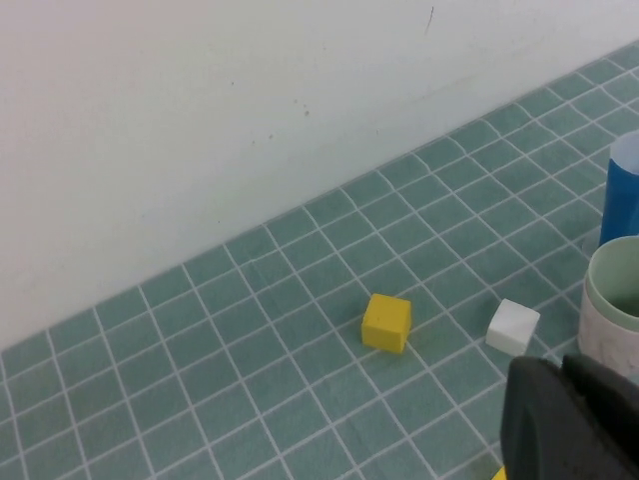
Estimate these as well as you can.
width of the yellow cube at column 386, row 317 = 4.1 centimeters.
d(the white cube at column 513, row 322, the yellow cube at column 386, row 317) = 10.6 centimeters.
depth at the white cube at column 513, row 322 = 51.5 centimeters.
